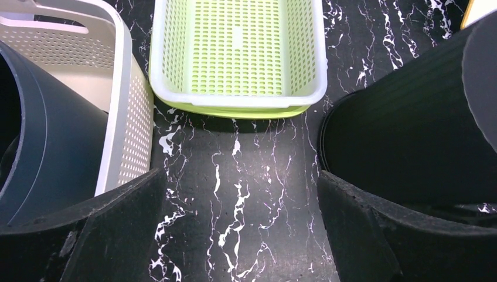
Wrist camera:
Fingertips to the white perforated basket seen at (x=83, y=52): how far? Answer in cm. Answer in a sentence.
=> The white perforated basket seen at (x=83, y=52) sits 38.3 cm from the gripper's fingertips.
need to line the fingers up with the green perforated basket seen at (x=238, y=54), which way, left or right? Answer in a sentence.
=> To bring the tool in line with the green perforated basket seen at (x=238, y=54), nudge it left.
Suppose you drive the end effector forward by 79 cm. Would you still come up short of the green perforated basket seen at (x=238, y=54)? Answer yes or no.
=> No
